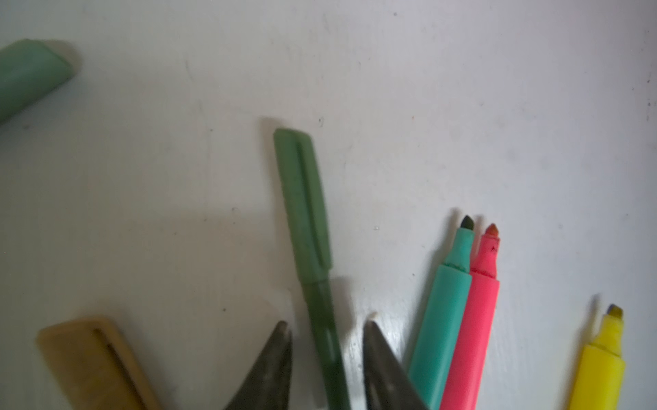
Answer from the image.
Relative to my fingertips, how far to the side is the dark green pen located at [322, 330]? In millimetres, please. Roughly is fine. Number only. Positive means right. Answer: -2
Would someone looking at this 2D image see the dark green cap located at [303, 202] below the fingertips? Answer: no
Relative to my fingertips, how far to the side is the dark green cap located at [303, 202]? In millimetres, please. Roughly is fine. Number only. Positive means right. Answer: -10
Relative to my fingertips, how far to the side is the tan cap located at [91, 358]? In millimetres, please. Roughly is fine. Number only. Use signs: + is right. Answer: -78
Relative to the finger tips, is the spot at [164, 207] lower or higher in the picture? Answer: higher
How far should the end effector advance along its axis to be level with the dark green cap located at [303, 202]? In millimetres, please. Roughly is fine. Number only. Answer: 23
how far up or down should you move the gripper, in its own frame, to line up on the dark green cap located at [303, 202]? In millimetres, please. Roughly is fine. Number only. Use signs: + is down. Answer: -46
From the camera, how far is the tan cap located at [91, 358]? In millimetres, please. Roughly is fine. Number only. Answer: 76
